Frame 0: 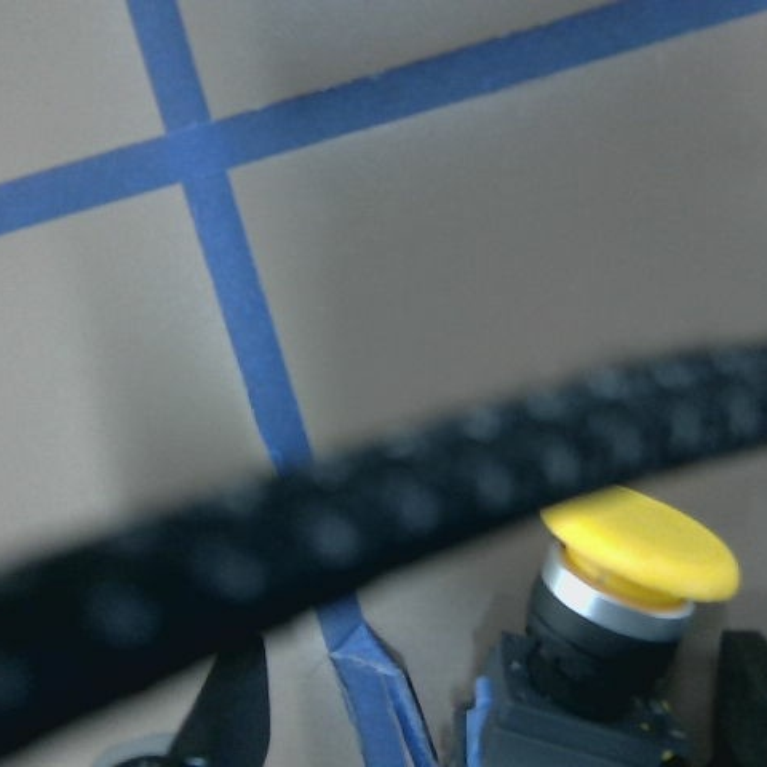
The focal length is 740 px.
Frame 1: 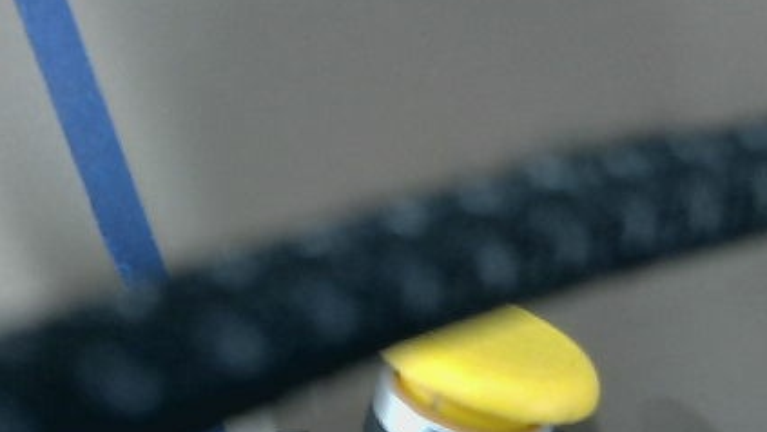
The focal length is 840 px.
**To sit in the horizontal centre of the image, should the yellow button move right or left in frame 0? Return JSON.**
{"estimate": "left"}

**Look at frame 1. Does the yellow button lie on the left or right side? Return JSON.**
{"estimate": "right"}

